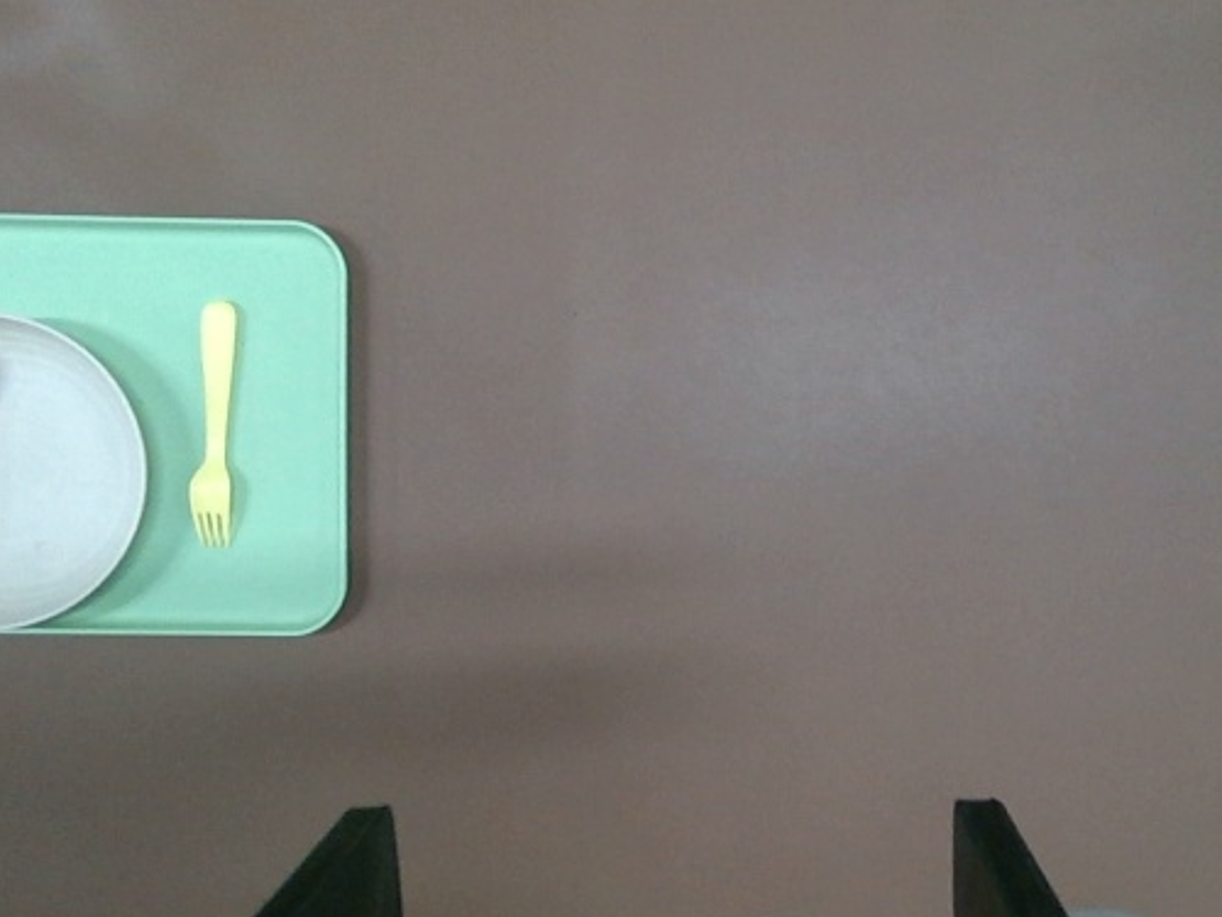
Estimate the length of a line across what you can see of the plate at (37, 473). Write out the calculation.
True size ≈ 18.3 cm
Opposite edges: (50, 328), (50, 617)
Size in pixels = 617 − 328 = 289 px
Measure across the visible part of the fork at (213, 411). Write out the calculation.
True size ≈ 15.7 cm
Opposite edges: (209, 546), (217, 302)
Size in pixels = √((217 − 209)² + (546 − 302)²) = 244 px
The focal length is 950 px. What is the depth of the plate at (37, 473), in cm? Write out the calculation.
Distance from the camera = focal length × true size ÷ size in pixels = 950 × 18.3 ÷ 289 = 60.2 cm
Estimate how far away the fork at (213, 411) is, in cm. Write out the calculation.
Distance from the camera = focal length × true size ÷ size in pixels = 950 × 15.7 ÷ 244 = 61.1 cm
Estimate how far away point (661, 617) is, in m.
0.621
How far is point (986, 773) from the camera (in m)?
0.632
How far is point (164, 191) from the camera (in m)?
0.600
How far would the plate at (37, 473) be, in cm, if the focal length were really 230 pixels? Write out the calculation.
Distance from the camera = focal length × true size ÷ size in pixels = 230 × 18.3 ÷ 289 = 14.6 cm
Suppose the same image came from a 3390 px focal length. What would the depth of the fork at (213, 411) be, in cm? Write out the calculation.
Distance from the camera = focal length × true size ÷ size in pixels = 3390 × 15.7 ÷ 244 = 218.1 cm
